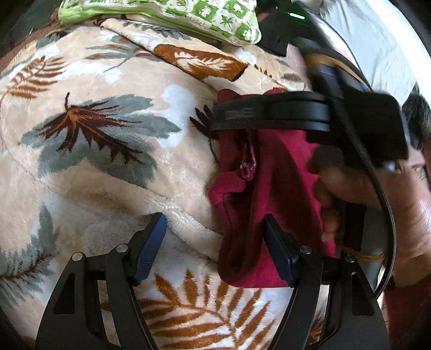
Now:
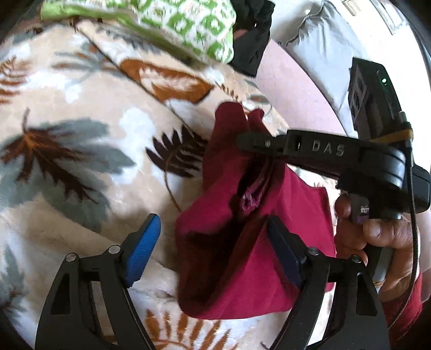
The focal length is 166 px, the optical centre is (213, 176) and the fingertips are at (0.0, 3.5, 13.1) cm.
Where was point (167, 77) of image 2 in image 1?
[201, 58]
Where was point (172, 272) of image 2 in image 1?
[212, 233]
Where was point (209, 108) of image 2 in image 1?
[246, 85]
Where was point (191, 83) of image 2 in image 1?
[225, 62]
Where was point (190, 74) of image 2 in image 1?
[223, 54]
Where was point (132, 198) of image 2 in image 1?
[179, 159]
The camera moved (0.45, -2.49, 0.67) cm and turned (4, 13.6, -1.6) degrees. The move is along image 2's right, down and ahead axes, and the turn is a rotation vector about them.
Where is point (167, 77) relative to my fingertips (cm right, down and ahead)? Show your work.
In image 1: (201, 58)
Lens distortion: too large to triangulate
Depth by eye ~ 22.8 cm
Right of the camera ~ -7.4 cm
Down from the camera ~ -16.0 cm
Offset = (right, down, depth) - fingertips = (-7.4, -16.0, 22.8) - (0.0, 3.5, 13.1) = (-7.4, -19.5, 9.7) cm
Between the fingers? no
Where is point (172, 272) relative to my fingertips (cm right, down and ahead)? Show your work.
In image 1: (212, 233)
Lens distortion: too large to triangulate
Depth by eye ~ 11.2 cm
Right of the camera ~ -3.2 cm
Down from the camera ~ 7.5 cm
Offset = (right, down, depth) - fingertips = (-3.2, 7.5, 11.2) - (0.0, 3.5, 13.1) = (-3.2, 4.0, -1.9) cm
Between the fingers? no
